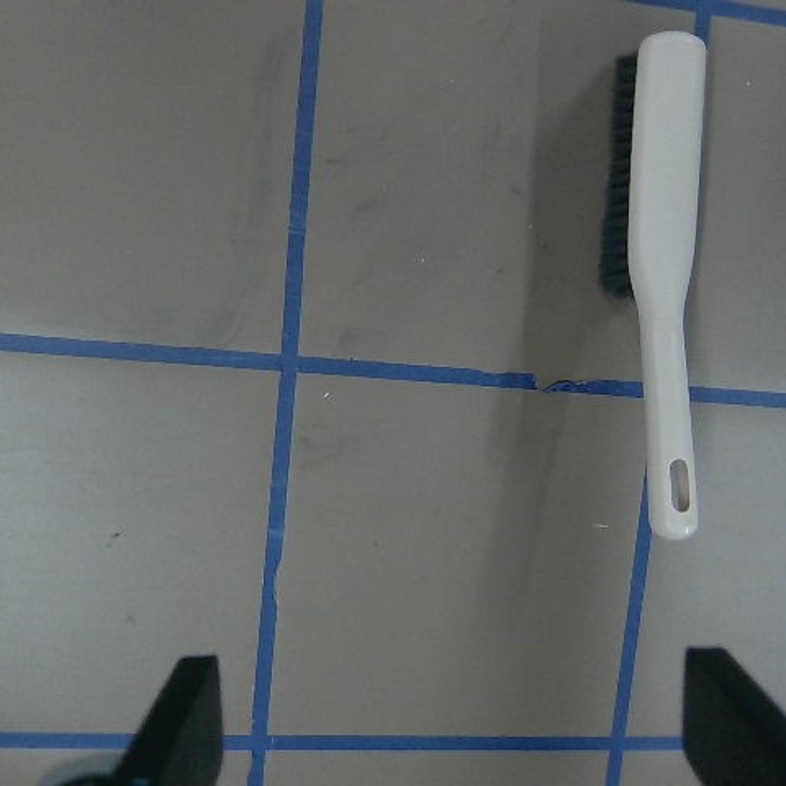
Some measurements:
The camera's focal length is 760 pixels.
State whether the brush handle at pixel <670, 72> appears left or right of the gripper.
Answer:
right
The brush handle at pixel <670, 72>: still ahead of the fingertips after they advance 30 in in the direction they face? Yes or no?
Answer:
no
What is the vertical displacement of the brush handle at pixel <670, 72> from the gripper axis in the gripper's own frame in inches?
Answer:
up: 8.1
